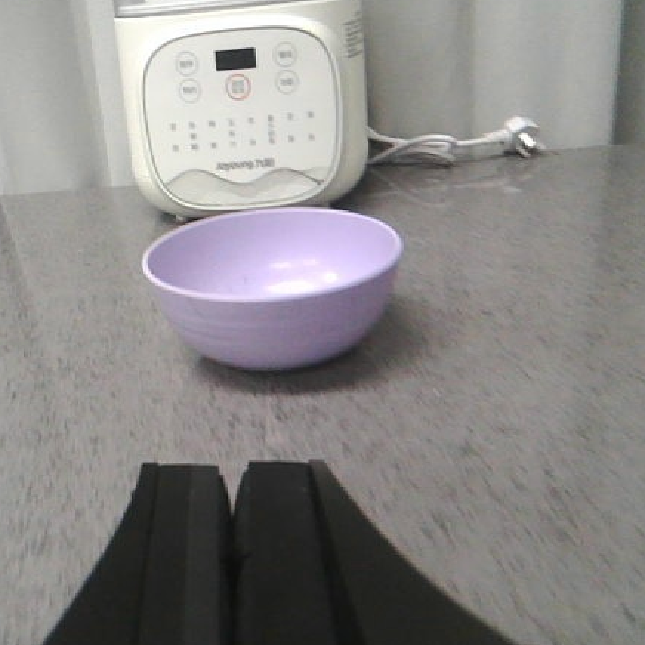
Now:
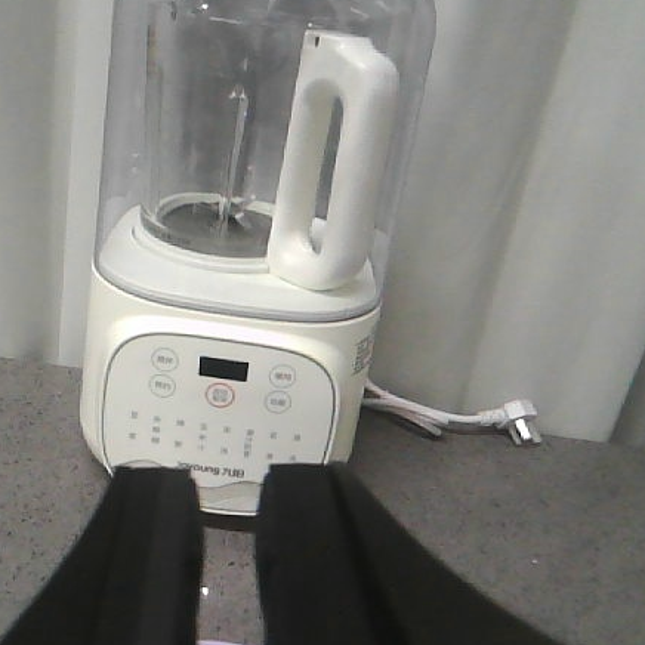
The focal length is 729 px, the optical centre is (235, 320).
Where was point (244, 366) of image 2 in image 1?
[251, 51]
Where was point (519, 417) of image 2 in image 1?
[522, 130]
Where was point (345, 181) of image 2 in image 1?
out of view
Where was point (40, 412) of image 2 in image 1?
[103, 206]
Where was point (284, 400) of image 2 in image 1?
[292, 78]
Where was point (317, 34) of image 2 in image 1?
out of view
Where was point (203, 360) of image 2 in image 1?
[217, 54]
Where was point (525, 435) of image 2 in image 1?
[530, 144]
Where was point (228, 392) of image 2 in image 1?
[244, 82]
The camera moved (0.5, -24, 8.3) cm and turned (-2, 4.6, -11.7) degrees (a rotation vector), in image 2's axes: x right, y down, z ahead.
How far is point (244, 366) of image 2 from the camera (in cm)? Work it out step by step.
Match in image 1: (251, 51)
Lens distortion: small
Without the rotation = (251, 51) rotated by (2, -4.6, 11.7) degrees = (250, 25)
Disparity in y = 25 - 366 = -341 px
Pixels from centre = 25 - 320 = -295 px
Depth = (focal length * move down - pixels from centre * move ahead) / disparity = (729 * (-24) - (-295) * 8.3) / (-341) = (-17496 - (-2448.5)) / (-341) = -15047.5 / (-341) = 44.1 cm
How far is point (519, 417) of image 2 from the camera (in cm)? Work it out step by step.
Match in image 1: (522, 130)
Lens distortion: small
Without the rotation = (522, 130) rotated by (2, -4.6, 11.7) degrees = (493, 164)
Disparity in y = 164 - 417 = -253 px
Pixels from centre = 164 - 320 = -156 px
Depth = (focal length * move down - pixels from centre * move ahead) / disparity = (729 * (-24) - (-156) * 8.3) / (-253) = (-17496 - (-1294.8)) / (-253) = -16201.2 / (-253) = 64.0 cm
